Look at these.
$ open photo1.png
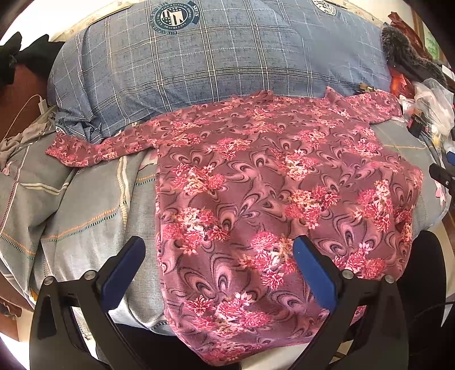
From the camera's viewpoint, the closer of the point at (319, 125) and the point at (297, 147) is the point at (297, 147).
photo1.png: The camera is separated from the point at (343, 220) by one hundred forty-nine millimetres.
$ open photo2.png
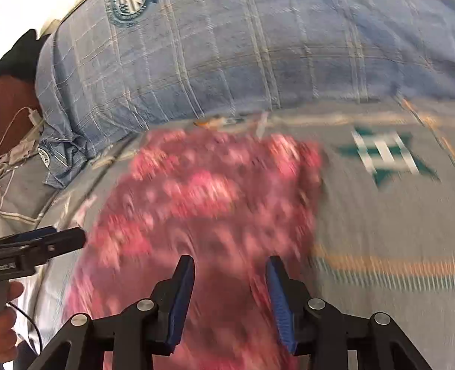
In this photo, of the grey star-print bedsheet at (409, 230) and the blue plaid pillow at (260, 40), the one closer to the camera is the grey star-print bedsheet.
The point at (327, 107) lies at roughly three hundred two millimetres from the camera.
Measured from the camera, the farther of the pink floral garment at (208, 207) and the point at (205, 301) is the pink floral garment at (208, 207).
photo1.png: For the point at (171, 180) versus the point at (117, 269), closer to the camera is the point at (117, 269).
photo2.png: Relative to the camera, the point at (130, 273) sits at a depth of one hundred fifty-two millimetres.
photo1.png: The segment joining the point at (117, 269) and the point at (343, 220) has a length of one hundred ninety-seven millimetres.
